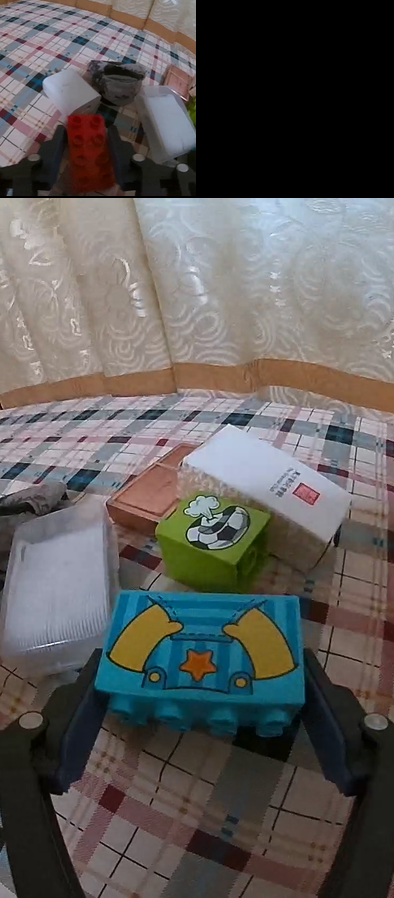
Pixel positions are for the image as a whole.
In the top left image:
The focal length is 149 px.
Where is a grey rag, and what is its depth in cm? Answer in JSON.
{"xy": [117, 82], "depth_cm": 14.2}
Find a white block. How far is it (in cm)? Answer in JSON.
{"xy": [71, 91], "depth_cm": 13.6}
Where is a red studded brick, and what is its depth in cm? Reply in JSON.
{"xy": [90, 149], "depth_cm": 10.2}
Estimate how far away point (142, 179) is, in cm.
5.9
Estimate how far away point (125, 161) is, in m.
0.077
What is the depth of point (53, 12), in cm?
30.4
